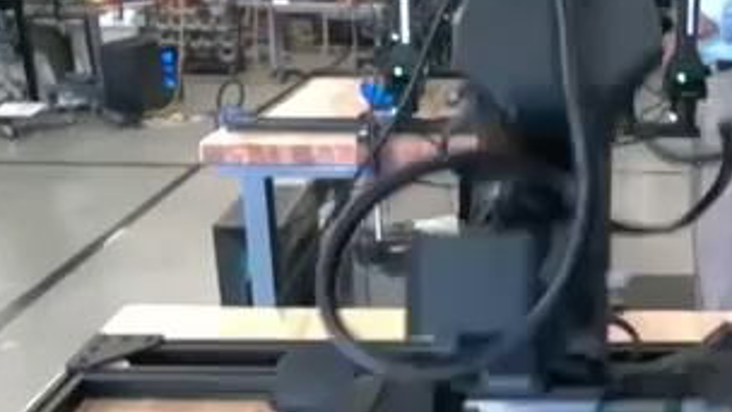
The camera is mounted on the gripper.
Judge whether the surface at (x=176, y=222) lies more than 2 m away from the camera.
yes

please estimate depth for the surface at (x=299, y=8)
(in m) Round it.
4.75

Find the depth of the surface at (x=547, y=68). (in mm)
231

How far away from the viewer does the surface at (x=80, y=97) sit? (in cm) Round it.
555

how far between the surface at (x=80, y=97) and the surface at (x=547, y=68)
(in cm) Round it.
568

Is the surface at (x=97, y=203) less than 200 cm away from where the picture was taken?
no

